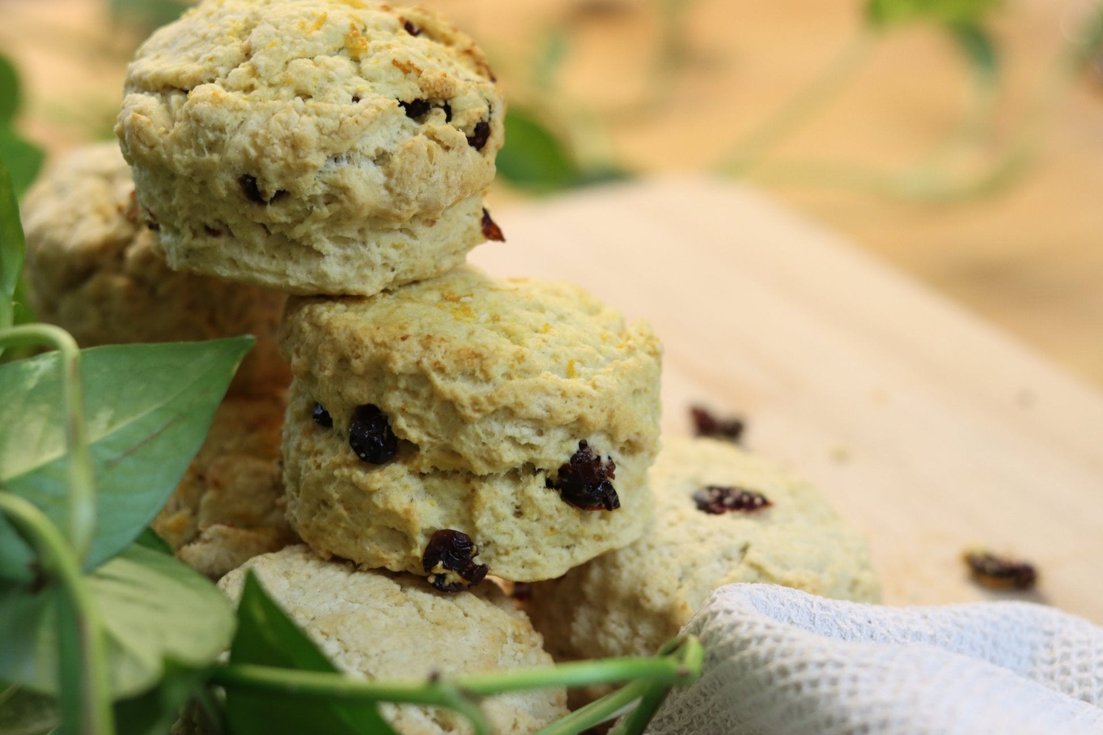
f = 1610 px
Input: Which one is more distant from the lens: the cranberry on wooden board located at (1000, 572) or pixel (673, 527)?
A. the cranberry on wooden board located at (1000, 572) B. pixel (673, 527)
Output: A.
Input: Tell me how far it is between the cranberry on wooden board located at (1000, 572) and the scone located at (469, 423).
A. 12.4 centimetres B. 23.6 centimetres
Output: A.
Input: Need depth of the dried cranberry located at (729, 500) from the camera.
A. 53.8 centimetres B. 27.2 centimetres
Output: B.
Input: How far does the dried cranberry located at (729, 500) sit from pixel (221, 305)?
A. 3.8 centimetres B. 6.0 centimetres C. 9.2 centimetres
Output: C.
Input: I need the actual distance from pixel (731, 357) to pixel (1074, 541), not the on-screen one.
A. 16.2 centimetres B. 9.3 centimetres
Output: B.
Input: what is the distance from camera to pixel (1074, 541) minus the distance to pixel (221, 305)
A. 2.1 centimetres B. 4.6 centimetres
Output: B.
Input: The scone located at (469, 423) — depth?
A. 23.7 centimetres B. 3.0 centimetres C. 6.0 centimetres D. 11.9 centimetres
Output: A.
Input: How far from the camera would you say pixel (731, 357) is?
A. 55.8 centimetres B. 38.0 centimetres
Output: B.
